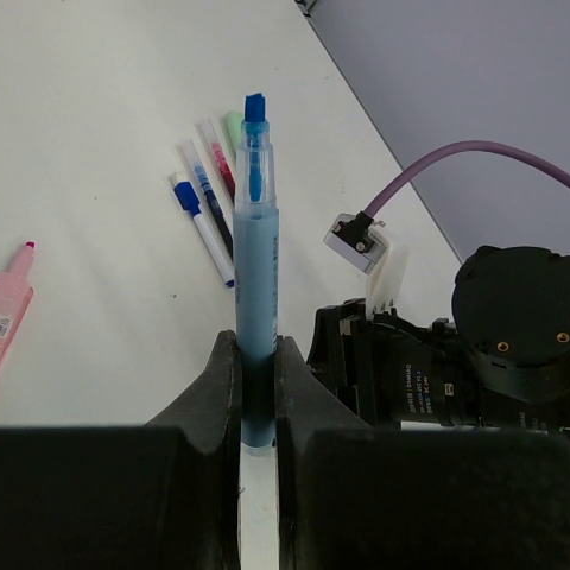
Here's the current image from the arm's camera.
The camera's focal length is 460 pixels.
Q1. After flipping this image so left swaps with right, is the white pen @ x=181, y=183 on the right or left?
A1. right

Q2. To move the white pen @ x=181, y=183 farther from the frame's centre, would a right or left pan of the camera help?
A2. right

